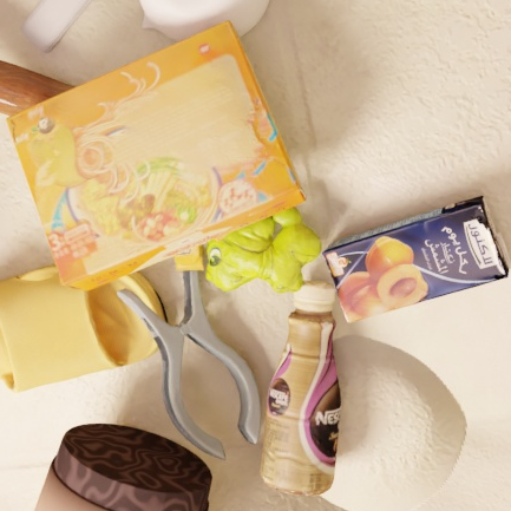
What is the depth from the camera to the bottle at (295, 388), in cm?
87.3
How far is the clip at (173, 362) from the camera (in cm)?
89.1
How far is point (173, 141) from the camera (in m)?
0.813
